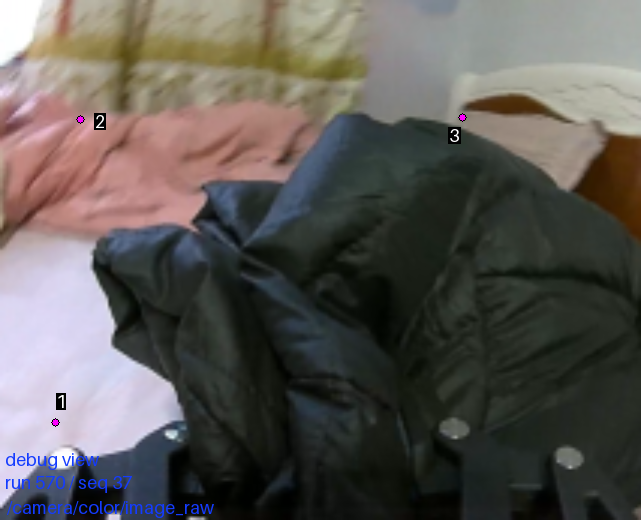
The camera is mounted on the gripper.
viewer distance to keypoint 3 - 135cm
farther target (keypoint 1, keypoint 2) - keypoint 2
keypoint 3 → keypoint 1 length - 150cm
